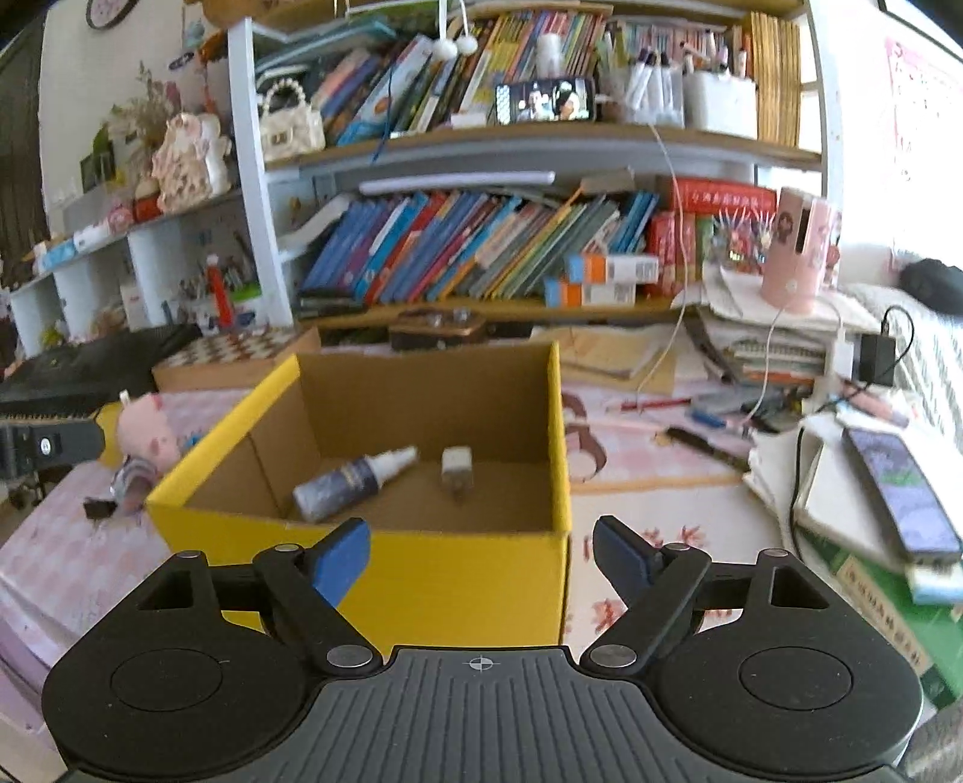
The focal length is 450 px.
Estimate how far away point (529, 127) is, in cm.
54.4
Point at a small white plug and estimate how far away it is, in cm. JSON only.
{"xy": [456, 473], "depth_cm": 36.8}
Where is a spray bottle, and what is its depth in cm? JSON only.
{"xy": [352, 479], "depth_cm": 36.1}
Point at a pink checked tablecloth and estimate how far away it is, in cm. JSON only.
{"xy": [650, 460], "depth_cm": 39.8}
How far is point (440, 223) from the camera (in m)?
0.693
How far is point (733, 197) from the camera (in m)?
0.621
